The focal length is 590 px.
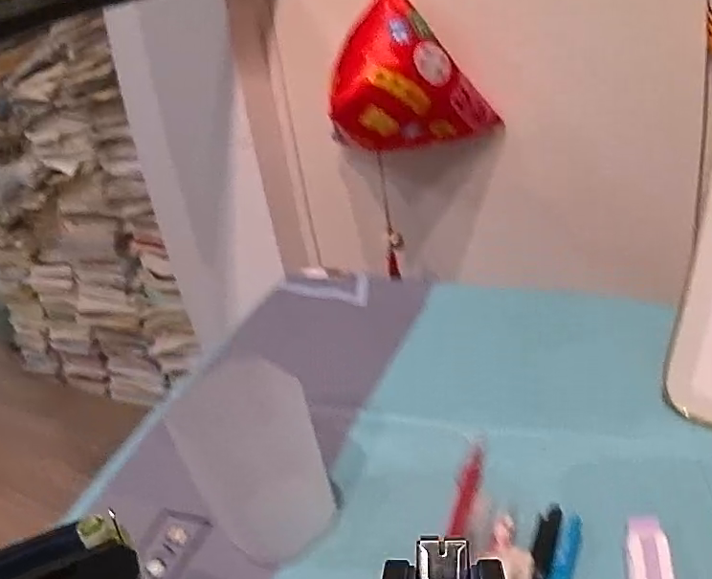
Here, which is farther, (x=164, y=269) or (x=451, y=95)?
(x=164, y=269)

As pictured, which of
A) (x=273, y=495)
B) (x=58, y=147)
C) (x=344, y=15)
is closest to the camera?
(x=273, y=495)

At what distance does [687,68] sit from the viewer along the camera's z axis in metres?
0.529

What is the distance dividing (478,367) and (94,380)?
1.313 m

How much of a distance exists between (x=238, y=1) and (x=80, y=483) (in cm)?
103.9

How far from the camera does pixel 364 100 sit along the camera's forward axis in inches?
22.14

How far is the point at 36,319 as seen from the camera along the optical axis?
4.857 ft

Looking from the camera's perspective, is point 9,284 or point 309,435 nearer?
point 309,435

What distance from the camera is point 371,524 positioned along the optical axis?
1.063 ft

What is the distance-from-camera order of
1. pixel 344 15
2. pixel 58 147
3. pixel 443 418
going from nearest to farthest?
pixel 443 418 < pixel 344 15 < pixel 58 147

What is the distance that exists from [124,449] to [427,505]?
0.248 m

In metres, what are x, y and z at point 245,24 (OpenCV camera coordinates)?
(-0.150, -0.350, 0.708)

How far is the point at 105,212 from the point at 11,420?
801mm

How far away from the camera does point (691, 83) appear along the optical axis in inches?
21.04

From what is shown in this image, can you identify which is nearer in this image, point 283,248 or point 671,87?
point 671,87

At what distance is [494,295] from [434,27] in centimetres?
33.5

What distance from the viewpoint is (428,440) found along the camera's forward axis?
0.377 metres

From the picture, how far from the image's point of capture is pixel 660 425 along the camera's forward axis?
0.347 metres

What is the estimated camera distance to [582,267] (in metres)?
0.701

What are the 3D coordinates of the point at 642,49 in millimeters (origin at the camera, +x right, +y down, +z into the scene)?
(288, -274, 544)

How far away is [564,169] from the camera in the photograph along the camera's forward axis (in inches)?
25.75

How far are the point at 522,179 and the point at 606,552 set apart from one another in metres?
0.500

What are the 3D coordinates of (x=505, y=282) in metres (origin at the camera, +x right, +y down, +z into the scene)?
(0.196, -0.012, 0.766)
